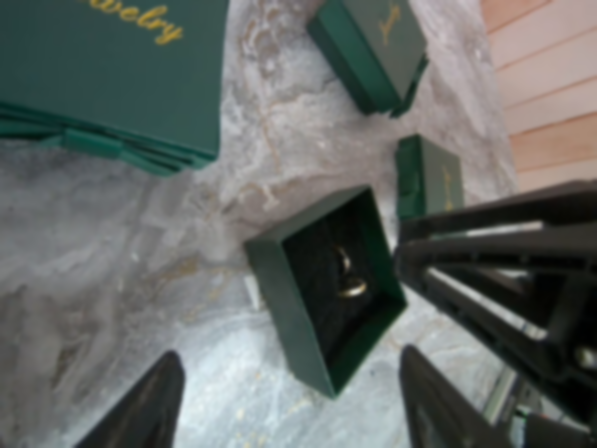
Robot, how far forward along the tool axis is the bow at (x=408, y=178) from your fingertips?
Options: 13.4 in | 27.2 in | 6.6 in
6.6 in
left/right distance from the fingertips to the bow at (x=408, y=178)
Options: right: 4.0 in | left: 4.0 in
right: 4.0 in
